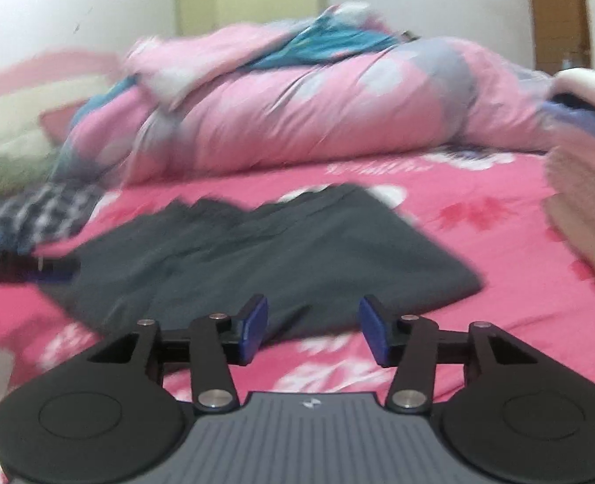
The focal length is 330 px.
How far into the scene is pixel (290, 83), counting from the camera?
about 621mm
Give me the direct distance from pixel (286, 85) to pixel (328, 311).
about 518mm
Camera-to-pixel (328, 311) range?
about 267mm
